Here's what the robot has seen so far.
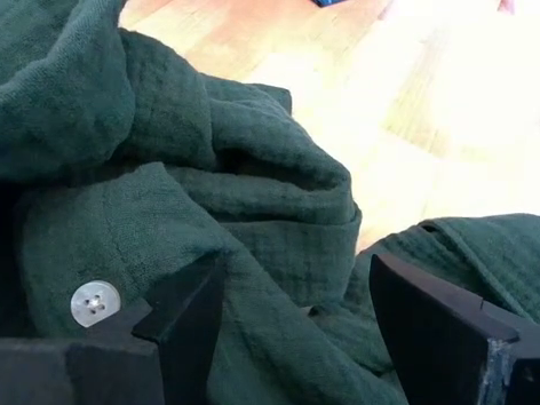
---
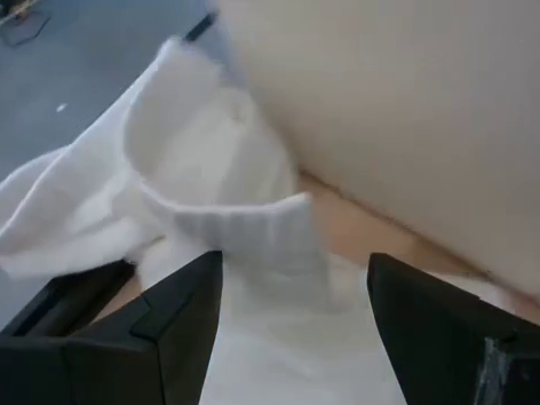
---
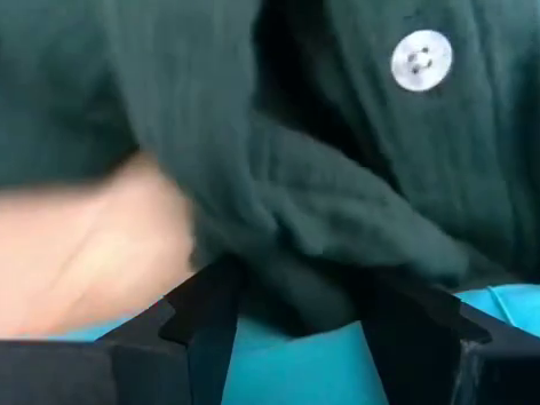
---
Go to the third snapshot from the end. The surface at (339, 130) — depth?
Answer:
25.3 centimetres
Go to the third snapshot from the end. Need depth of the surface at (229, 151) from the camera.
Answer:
13.2 centimetres
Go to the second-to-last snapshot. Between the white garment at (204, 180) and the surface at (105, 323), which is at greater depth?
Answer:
the white garment at (204, 180)
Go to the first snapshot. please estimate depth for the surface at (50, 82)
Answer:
8.4 centimetres
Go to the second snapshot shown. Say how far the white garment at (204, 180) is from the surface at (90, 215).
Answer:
5.2 centimetres
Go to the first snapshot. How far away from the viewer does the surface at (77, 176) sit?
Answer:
11.0 centimetres
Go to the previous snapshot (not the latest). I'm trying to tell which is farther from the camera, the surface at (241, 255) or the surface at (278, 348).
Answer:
the surface at (278, 348)
